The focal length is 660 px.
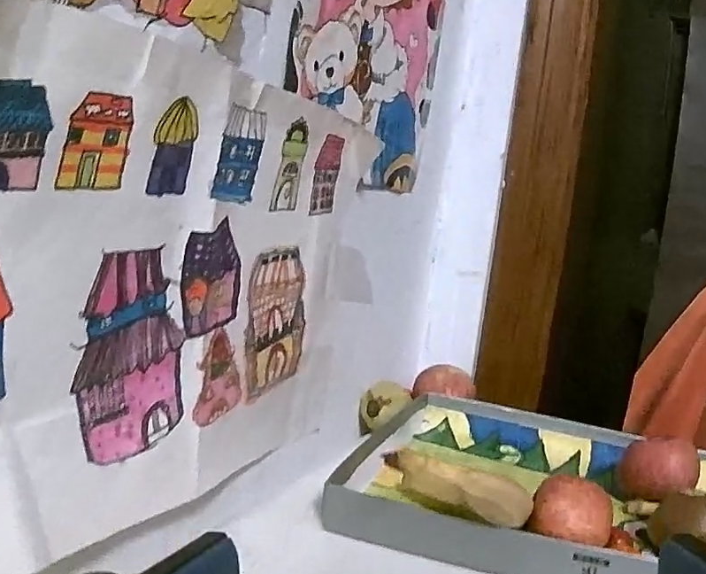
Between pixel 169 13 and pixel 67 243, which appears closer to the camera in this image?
pixel 67 243

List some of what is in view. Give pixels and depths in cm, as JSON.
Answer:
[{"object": "brownish fruit", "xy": [383, 406], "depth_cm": 61.5}, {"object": "shallow grey tray", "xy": [487, 550], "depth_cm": 38.8}]

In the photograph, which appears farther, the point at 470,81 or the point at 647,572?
the point at 470,81

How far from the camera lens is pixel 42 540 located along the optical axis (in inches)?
10.93

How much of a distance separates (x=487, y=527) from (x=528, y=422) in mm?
256

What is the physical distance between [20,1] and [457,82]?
550mm

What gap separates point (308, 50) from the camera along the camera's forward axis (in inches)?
17.53

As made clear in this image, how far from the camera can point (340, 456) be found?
59.2 cm

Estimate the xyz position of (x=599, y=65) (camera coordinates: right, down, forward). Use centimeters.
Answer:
(28.2, -27.3, 71.2)

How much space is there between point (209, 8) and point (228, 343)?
0.20 m

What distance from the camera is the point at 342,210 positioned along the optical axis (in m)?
0.53

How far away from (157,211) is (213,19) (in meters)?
0.12

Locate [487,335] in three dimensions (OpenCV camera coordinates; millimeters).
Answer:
(150, 53, 723)

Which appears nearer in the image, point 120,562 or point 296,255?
point 120,562

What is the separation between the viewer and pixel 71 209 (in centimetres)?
29.2

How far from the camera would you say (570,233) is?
696 millimetres

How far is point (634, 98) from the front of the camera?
2.720 ft

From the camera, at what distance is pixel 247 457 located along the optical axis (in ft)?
1.48
